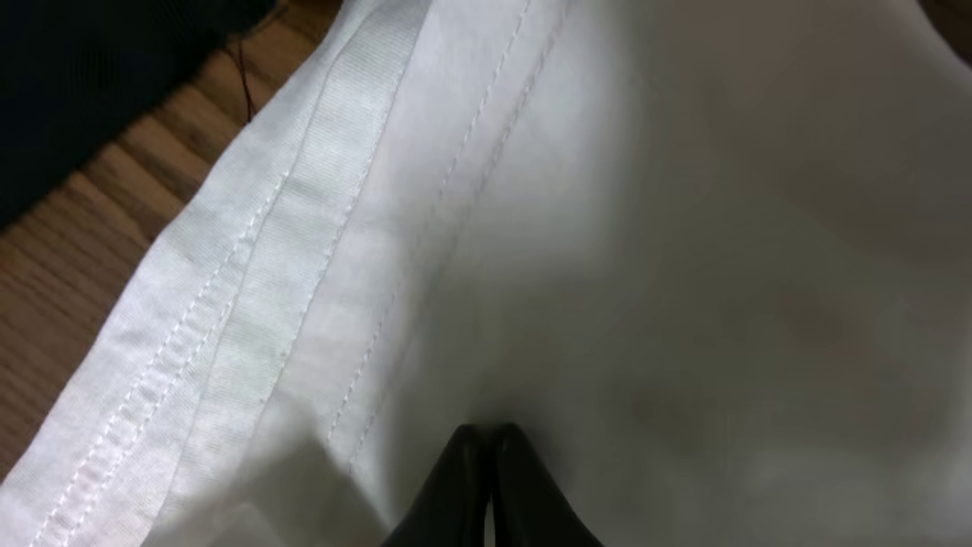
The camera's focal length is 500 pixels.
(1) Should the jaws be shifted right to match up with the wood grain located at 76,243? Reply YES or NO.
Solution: NO
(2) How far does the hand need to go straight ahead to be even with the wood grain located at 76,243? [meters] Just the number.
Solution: 0.022
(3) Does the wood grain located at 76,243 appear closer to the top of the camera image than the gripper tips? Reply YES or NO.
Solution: YES
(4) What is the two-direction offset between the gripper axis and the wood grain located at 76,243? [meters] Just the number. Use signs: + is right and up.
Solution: (-0.084, 0.034)
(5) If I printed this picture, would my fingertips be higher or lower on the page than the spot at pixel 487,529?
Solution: higher
